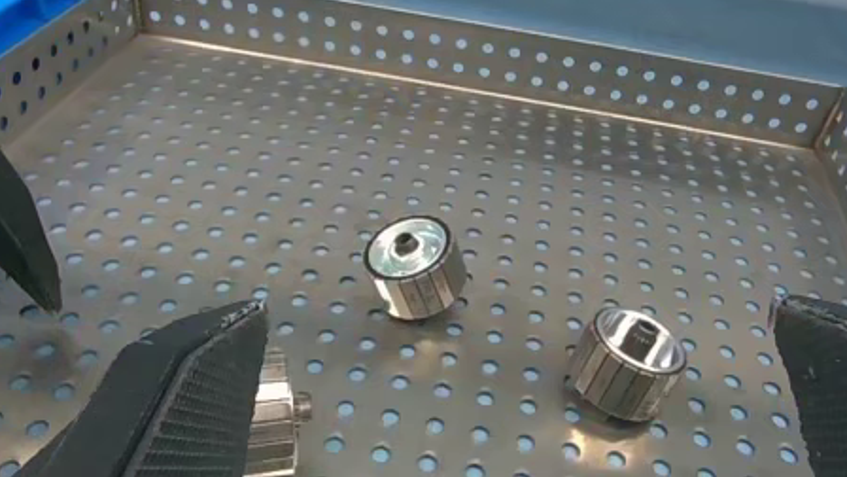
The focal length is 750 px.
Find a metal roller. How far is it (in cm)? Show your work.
Position in the image: (626, 362)
Opposite edges: (582, 335), (667, 391)
Apparent size = √((667 - 582)² + (391 - 335)²) = 102 px
Physical size ≈ 3.4 cm
Depth = focal length × physical size / apparent size = 750 × 3.4 / 102 = 25.0 cm
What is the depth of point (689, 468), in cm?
25.1
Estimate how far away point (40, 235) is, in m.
0.249
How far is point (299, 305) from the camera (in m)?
0.289
